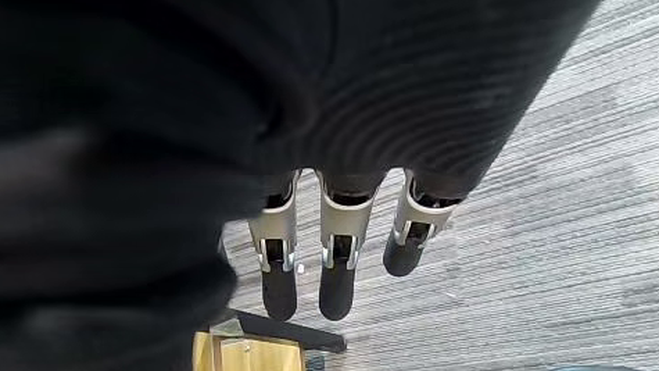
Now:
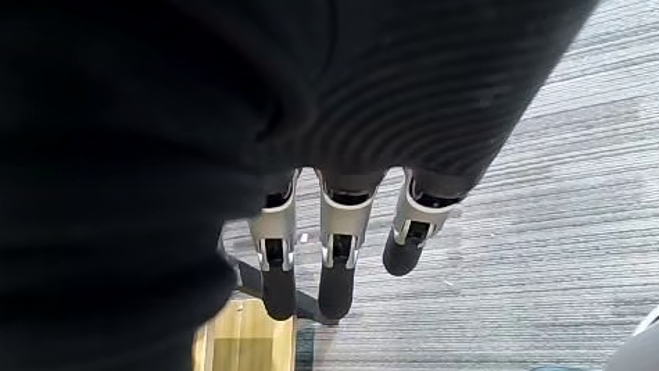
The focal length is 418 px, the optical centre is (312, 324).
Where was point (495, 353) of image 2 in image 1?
[509, 359]
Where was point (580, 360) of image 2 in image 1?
[597, 356]
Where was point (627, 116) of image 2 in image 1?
[605, 104]
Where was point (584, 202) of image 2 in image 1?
[575, 196]
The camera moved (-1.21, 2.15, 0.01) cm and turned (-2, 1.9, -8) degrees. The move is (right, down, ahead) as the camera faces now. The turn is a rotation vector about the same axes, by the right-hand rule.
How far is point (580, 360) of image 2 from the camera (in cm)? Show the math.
In image 1: (597, 356)
Lens distortion: small
With the camera's turn undone = (597, 356) rotated by (2, -1.9, 8) degrees = (570, 378)
Shift in y = 378 − 360 = 18 px
Pixels from centre = 378 − 324 = 54 px
Depth = (focal length × move down − pixels from centre × move ahead) / shift = (418 × 2.15 − 54 × 0.01) / 18 = (898.7 − 0.54) / 18 = 898.16 / 18 = 49.9 cm
